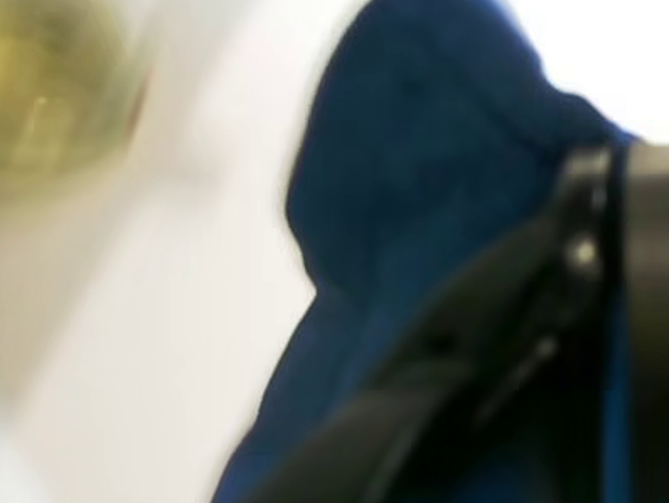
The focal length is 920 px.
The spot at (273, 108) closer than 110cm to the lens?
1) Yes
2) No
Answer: 1) Yes
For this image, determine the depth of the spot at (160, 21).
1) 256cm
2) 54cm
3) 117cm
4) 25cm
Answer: 2) 54cm
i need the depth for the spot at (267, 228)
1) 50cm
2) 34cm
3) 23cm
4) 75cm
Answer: 1) 50cm
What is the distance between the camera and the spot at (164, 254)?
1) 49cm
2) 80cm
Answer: 1) 49cm
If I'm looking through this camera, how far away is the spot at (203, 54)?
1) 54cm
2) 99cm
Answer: 1) 54cm
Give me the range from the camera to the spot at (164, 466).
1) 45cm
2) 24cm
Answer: 1) 45cm
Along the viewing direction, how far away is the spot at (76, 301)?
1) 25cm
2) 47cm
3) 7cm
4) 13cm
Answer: 2) 47cm
